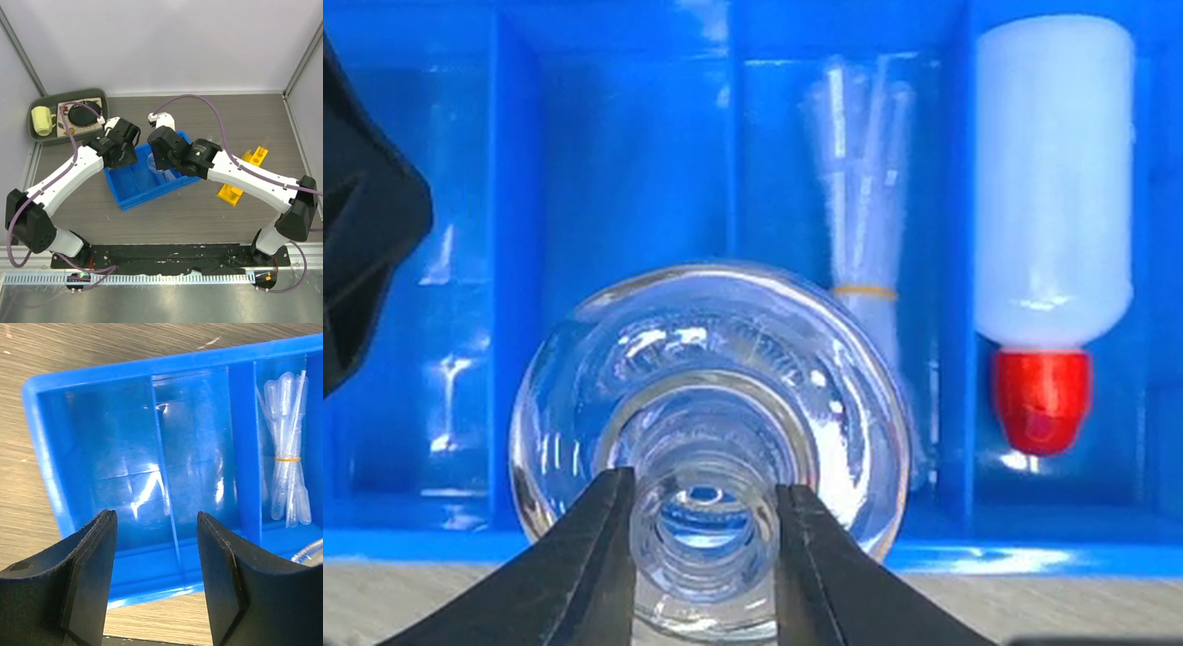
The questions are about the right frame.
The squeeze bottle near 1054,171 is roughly 0.054 m across.
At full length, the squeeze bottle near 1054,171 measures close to 0.152 m.
